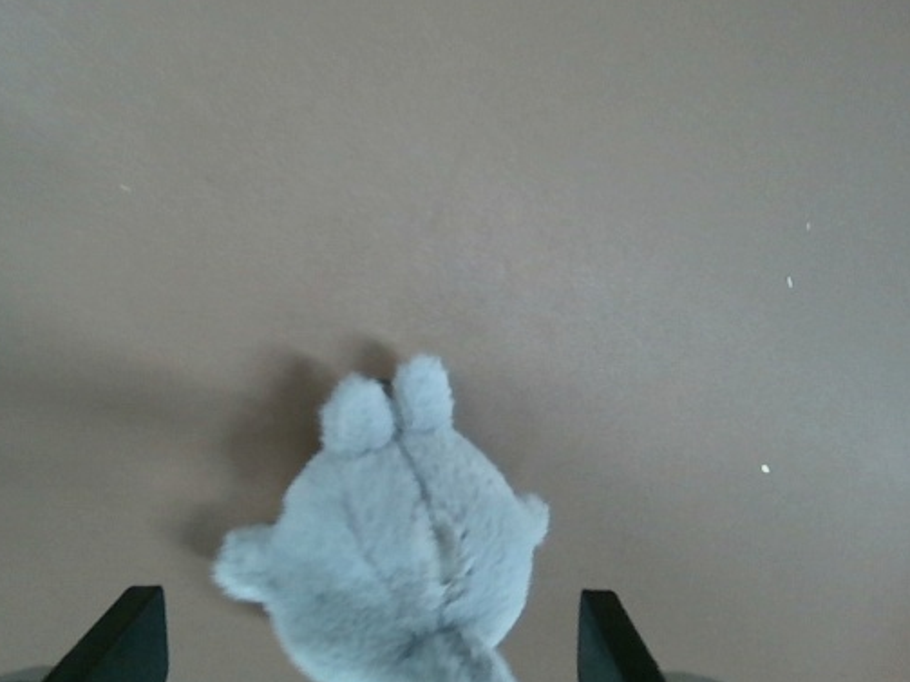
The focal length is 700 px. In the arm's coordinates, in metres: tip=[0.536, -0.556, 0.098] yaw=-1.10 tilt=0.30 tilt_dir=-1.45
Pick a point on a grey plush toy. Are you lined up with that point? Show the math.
Grey plush toy: at (388, 574)
Spot straight below the gripper: (340, 551)
Offset right in the picture ≈ 0.012 m
Offset up in the picture ≈ -0.005 m
Picture right, in the arm's axes = (cos(yaw), sin(yaw)) = (cos(-1.10), sin(-1.10)) = (0.454, -0.891)
Picture up, in the arm's axes = (-sin(yaw), cos(yaw)) = (0.891, 0.454)
Move = offset right × picture right + offset up × picture up = 0.012 × (0.454, -0.891) + (-0.005) × (0.891, 0.454) = (0.001, -0.013) m
New position = tip + move = (0.536, -0.556) + (0.001, -0.013) = (0.537, -0.569) m
Distance to move = √(0.001² + (-0.013)²) = 0.013 m
Lined up (within 0.02 m)? 0.013 < 0.02, so yes
